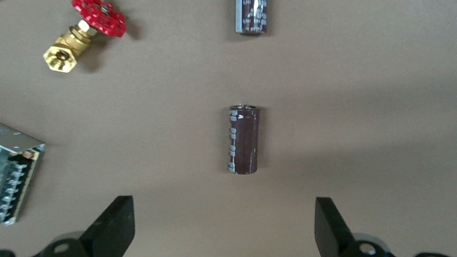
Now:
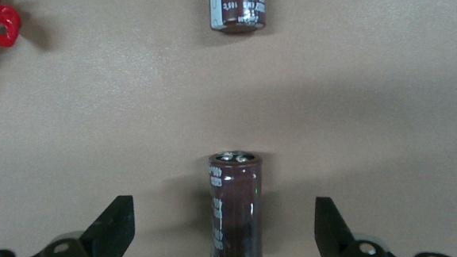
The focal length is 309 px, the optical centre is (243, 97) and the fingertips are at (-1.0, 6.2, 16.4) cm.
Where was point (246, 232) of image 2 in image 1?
[249, 148]
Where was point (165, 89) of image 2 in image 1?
[205, 65]
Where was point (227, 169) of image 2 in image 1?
[240, 111]
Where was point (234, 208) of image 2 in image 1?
[242, 134]
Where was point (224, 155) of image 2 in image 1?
[238, 105]
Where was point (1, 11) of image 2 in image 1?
[116, 16]
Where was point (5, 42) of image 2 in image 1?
[118, 34]
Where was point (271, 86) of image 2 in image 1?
[269, 67]
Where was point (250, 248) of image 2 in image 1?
[250, 157]
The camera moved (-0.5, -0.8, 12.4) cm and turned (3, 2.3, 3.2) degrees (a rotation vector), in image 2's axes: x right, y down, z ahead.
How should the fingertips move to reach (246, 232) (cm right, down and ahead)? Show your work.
Same point in image 1: (249, 148)
Lens distortion: small
Without the rotation = (249, 148) rotated by (-3, -2.3, -3.2) degrees = (240, 165)
Shift in y = 165 - 232 = -67 px
Pixels from centre = 165 - 97 = 68 px
Depth = (focal length * move down - pixels from centre * move ahead) / shift = (309 * (-0.8) - 68 * 12.4) / (-67) = (-247.2 - 843.2) / (-67) = -1090.4 / (-67) = 16.3 cm
Right of the camera = (x - centre x) * depth / focal length = (246 - 243) * 16.3 / 309 = 0.2 cm
Down from the camera = (y - centre y) * depth / focal length = (232 - 97) * 16.3 / 309 = 7.1 cm
From the fingertips = (right, down, depth) - fingertips = (0.2, 7.1, 16.3) - (-1.0, 6.2, 16.4) = (1.2, 0.9, -0.1) cm
If I closed now, would that point be between the fingertips? yes
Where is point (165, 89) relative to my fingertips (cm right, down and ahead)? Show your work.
Same point in image 1: (205, 65)
Lens distortion: small
Without the rotation = (205, 65) rotated by (-3, -2.3, -3.2) degrees = (191, 84)
Shift in x = 191 - 165 = 26 px
Pixels from centre = 191 - 243 = -52 px
Depth = (focal length * move right - pixels from centre * move ahead) / shift = (309 * (-0.5) - (-52) * 12.4) / 26 = (-154.5 - (-644.8)) / 26 = 490.3 / 26 = 18.9 cm
Right of the camera = (x - centre x) * depth / focal length = (165 - 243) * 18.9 / 309 = -4.8 cm
Down from the camera = (y - centre y) * depth / focal length = (89 - 97) * 18.9 / 309 = -0.5 cm
From the fingertips = (right, down, depth) - fingertips = (-4.8, -0.5, 18.9) - (-1.0, 6.2, 16.4) = (-3.8, -6.7, 2.5) cm
If I closed now, would that point be between the fingertips? no
